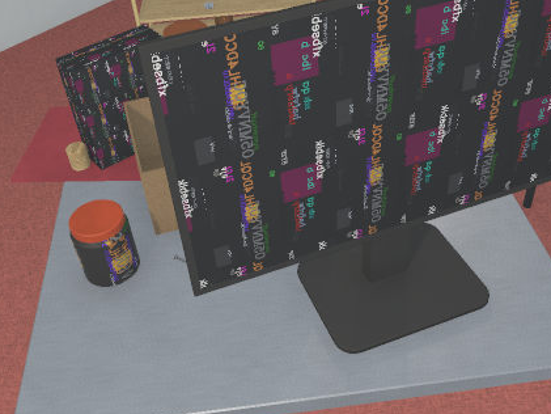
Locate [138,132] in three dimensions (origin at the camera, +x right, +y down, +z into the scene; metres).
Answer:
(-0.234, -0.126, 1.092)

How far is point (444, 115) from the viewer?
0.719 metres

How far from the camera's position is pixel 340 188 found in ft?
2.399

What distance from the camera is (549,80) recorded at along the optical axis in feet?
2.440

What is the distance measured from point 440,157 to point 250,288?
1.040 feet

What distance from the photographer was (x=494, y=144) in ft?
2.555

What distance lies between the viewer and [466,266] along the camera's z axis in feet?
2.922

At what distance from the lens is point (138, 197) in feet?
3.476

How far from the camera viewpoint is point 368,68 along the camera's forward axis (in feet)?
2.100

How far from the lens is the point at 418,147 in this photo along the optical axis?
735 mm

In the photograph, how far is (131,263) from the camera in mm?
911

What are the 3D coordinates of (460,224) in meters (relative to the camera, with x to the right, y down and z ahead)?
(0.273, 0.026, 0.965)

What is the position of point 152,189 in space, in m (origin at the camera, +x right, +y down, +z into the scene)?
(-0.178, -0.026, 0.930)

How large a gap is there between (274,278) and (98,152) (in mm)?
399

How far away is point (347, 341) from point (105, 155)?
544 mm
